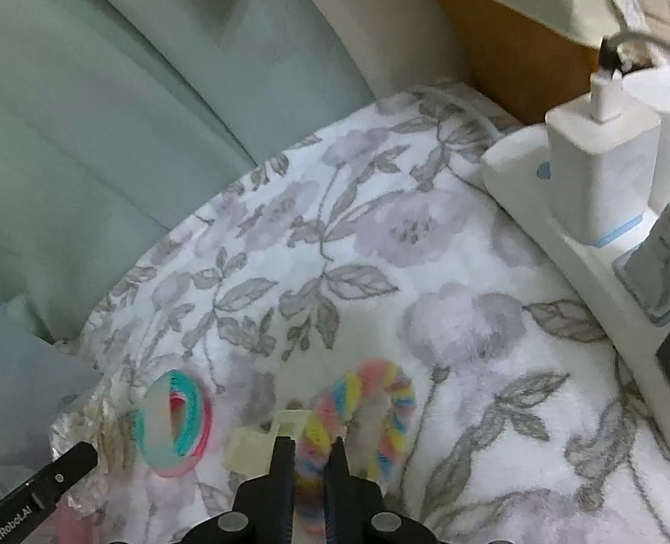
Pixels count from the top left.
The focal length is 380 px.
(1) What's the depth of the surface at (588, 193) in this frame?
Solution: 11.4 centimetres
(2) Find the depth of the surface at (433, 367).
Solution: 17.1 centimetres
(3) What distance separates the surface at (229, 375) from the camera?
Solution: 23.9 centimetres
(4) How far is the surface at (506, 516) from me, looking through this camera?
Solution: 11.6 centimetres
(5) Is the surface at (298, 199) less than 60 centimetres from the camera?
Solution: yes
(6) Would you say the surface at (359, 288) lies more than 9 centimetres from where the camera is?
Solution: yes
